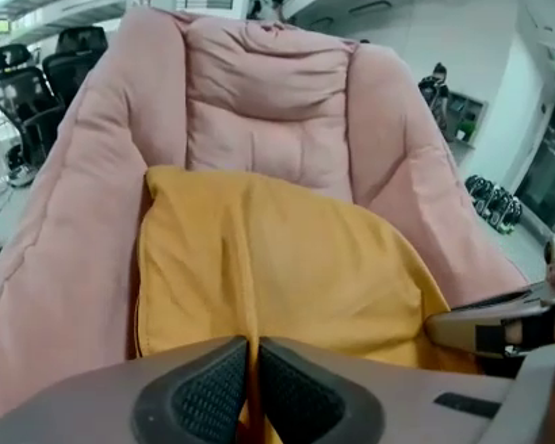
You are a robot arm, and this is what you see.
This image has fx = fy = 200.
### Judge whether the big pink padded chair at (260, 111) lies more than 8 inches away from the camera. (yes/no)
yes

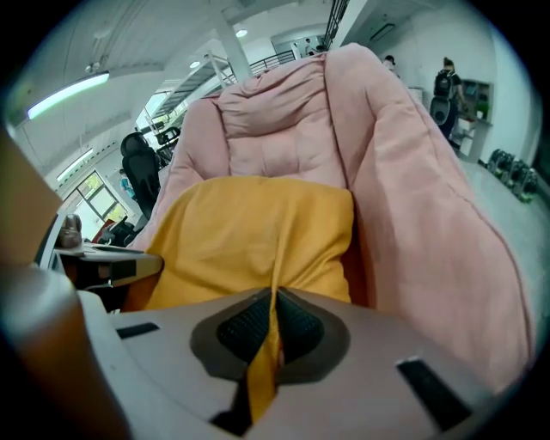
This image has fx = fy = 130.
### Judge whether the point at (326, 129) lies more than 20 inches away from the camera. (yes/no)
no

